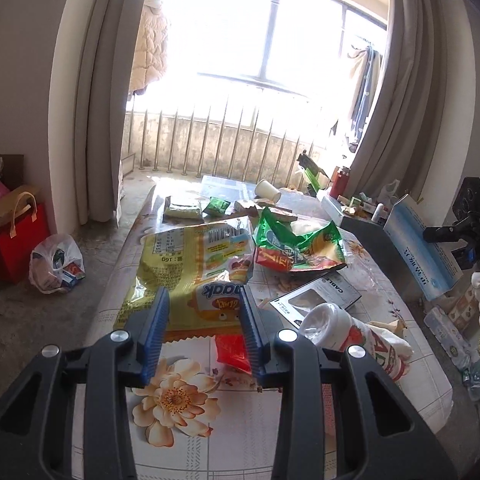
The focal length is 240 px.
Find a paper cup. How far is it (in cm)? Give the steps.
Position in the image: (265, 191)
Edges: (256, 185), (280, 197)
Size in pixels = √((280 - 256)² + (197 - 185)²) = 27 px
Actual size ≈ 9.8 cm
Distance = focal length × actual size / size in pixels = 240 × 9.8 / 27 = 87.1 cm
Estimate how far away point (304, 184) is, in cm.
222.6
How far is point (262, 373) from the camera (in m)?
0.066
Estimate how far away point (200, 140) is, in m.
2.122
